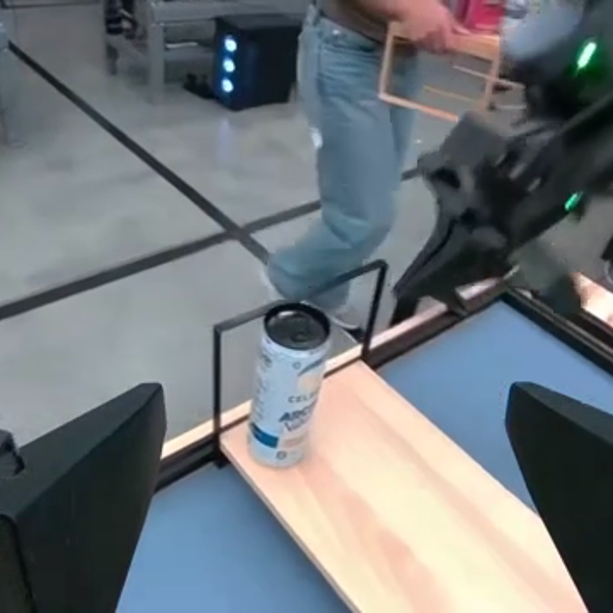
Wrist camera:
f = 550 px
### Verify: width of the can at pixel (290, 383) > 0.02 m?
Yes.

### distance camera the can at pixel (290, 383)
43.9 cm.

